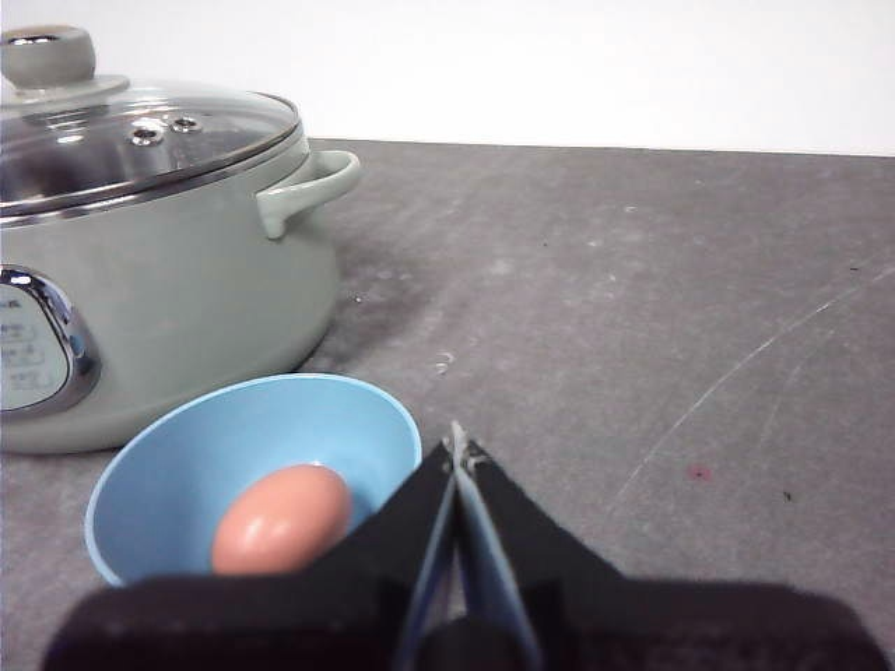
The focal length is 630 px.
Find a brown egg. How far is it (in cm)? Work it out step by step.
Pixel: (281, 519)
Endpoints: (218, 521), (350, 516)
Size in pixels = √((350 − 218)² + (521 − 516)²) = 132 px
True size ≈ 5.0 cm
Depth = focal length × true size ÷ size in pixels = 630 × 5.0 ÷ 132 = 23.9 cm
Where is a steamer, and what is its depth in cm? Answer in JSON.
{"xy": [154, 308], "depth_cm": 28.7}
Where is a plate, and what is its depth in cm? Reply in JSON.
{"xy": [169, 482], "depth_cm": 26.0}
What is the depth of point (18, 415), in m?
0.29
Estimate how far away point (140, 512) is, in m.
0.24
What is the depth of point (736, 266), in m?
0.47
